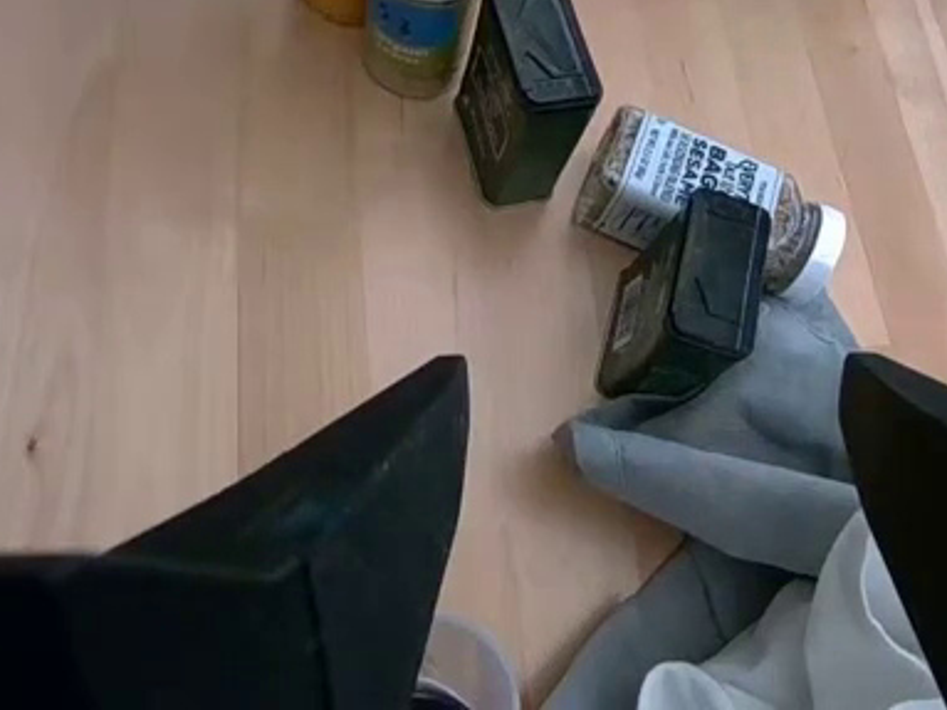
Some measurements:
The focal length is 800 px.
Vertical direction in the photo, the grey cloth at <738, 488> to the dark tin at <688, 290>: up.
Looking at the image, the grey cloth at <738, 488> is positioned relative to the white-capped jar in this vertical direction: down.
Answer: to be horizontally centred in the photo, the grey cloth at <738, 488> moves left.
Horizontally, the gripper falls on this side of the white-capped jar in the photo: left
